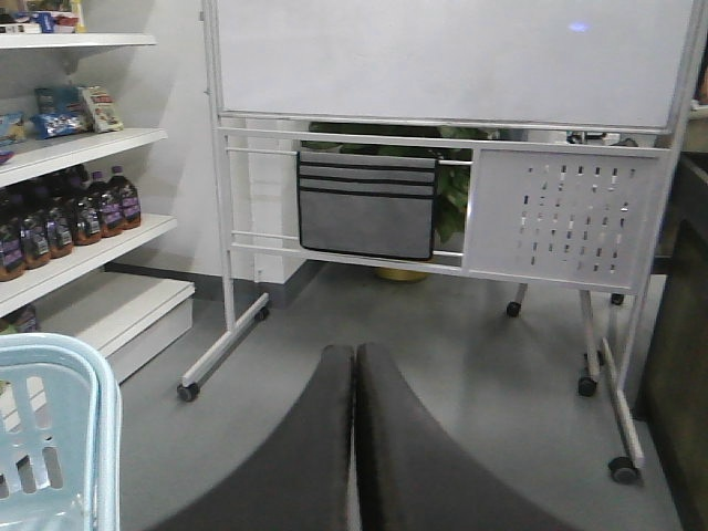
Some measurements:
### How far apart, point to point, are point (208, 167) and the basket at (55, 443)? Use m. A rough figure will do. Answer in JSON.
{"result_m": 1.8}

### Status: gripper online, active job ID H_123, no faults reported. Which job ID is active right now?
H_123

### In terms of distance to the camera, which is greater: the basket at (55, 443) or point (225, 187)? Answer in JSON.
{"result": "point (225, 187)"}

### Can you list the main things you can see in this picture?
Basket, shelves, dark bottles, snack bags, wheeled whiteboard, plant, gripper

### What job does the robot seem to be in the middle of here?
Unclear, perhaps handling or moving the basket

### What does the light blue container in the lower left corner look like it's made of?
It looks like it's made of plastic.

